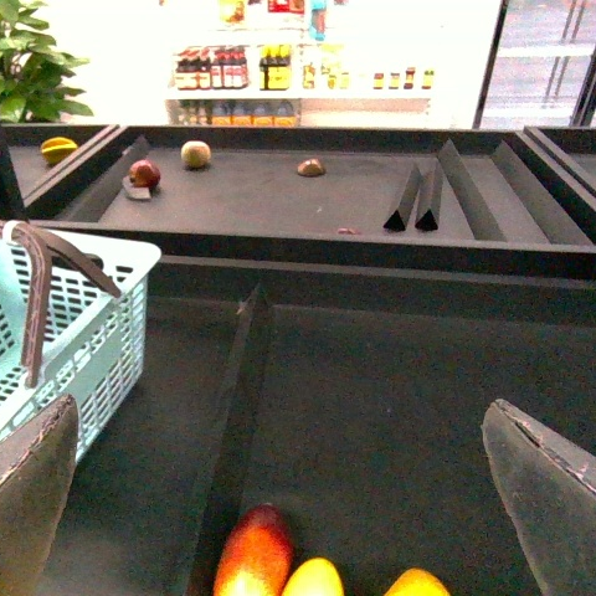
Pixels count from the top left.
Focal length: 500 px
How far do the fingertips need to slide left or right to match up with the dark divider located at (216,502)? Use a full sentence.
The lateral move that lines the hand up with the dark divider located at (216,502) is 3.2 centimeters to the left.

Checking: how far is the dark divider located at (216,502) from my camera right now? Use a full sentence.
In this image, the depth of the dark divider located at (216,502) is roughly 49.7 centimeters.

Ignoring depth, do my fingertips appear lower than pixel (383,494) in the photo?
No.

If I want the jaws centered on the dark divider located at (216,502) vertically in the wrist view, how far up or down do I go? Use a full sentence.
In the wrist camera image, the vertical offset of the dark divider located at (216,502) from the gripper's pointing line is 35.2 centimeters down.

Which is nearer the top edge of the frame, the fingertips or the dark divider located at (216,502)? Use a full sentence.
The fingertips are nearer the top of the frame than the dark divider located at (216,502).

